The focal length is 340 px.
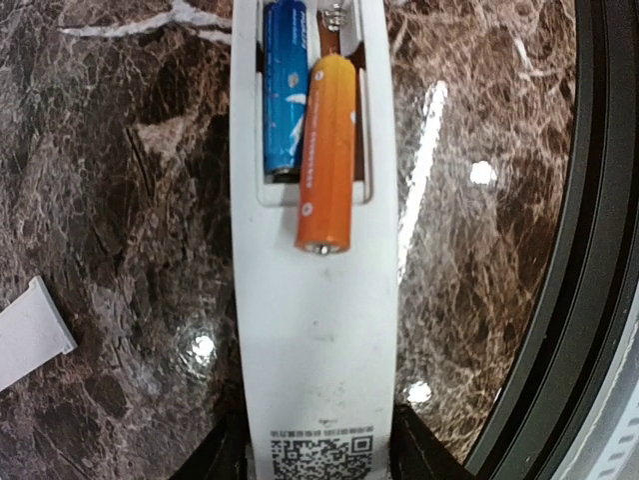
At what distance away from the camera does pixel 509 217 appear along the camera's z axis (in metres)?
0.092

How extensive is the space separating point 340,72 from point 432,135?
37mm

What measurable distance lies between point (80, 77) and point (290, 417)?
116 millimetres

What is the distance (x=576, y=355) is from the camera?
9.8cm

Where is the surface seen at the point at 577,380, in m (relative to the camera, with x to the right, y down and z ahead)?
(0.106, 0.055, 0.099)

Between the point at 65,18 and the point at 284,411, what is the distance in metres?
0.141

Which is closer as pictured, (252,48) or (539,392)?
(252,48)

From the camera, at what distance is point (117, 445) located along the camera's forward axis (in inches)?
3.71

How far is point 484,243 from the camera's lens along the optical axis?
93 mm

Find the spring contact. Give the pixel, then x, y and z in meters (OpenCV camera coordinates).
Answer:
(334, 15), at (0.006, -0.053, 0.069)

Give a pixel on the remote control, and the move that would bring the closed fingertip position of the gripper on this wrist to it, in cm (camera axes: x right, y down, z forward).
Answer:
(319, 340), offset (-0.1, -3.3, -2.2)

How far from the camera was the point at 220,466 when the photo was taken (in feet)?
0.215

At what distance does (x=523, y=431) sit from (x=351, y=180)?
0.118 meters

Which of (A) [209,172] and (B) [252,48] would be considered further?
(A) [209,172]

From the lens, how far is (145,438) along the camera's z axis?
9.4cm

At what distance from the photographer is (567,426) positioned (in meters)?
0.102

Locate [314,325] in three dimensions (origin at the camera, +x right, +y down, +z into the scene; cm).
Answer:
(0.1, 1.8, 7.1)

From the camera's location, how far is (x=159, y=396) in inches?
3.66

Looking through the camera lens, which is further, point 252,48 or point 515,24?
point 515,24
